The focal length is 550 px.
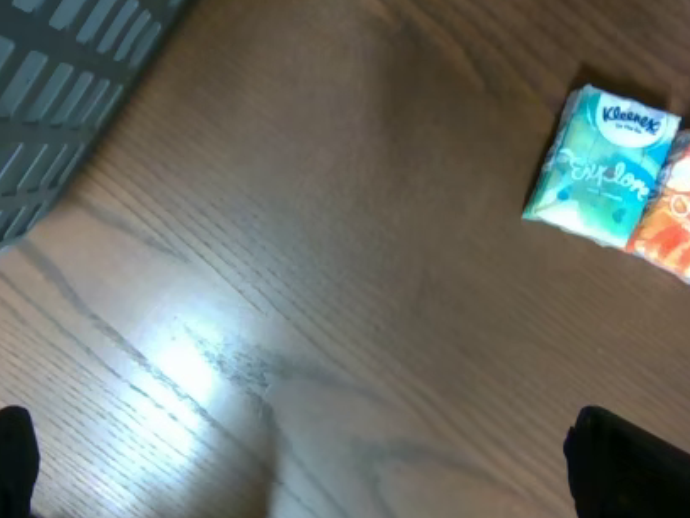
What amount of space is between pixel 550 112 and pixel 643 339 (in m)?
0.144

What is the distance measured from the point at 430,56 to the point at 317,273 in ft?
0.460

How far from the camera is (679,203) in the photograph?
29.9 cm

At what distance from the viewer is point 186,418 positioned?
0.336m

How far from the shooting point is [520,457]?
345 millimetres

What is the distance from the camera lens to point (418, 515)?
0.348 meters

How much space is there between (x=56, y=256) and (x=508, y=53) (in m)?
0.292

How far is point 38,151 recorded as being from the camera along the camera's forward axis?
0.789ft

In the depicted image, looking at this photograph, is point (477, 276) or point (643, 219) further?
point (477, 276)

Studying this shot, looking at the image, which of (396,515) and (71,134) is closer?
(71,134)

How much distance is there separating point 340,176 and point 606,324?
17.8 cm

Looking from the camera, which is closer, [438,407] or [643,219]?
[643,219]

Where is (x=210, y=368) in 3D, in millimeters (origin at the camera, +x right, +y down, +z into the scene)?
(-83, 67, 333)

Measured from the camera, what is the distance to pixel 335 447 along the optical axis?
34.1 cm

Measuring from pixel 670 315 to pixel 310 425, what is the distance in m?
0.222

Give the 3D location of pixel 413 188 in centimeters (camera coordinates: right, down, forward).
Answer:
(3.9, -4.1, 32.3)

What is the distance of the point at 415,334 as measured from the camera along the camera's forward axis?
33.4 cm

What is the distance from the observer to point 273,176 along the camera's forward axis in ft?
1.050

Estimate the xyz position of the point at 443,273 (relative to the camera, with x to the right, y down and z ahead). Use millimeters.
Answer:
(57, 8, 330)

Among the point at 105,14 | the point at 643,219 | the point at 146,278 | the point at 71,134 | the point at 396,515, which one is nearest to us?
the point at 105,14

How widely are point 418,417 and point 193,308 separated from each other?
5.96 inches

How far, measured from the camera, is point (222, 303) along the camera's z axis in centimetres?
32.8

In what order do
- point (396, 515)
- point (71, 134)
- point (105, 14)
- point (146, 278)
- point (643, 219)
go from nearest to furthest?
point (105, 14) < point (71, 134) < point (643, 219) < point (146, 278) < point (396, 515)
